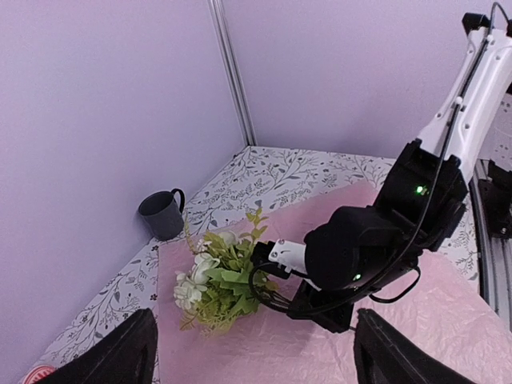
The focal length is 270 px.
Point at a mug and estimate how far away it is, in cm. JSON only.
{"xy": [162, 214], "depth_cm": 57.9}
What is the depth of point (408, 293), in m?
0.377
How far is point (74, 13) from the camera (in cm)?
39.2
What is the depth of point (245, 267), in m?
0.367
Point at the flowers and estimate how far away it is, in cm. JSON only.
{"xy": [216, 280], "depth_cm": 35.3}
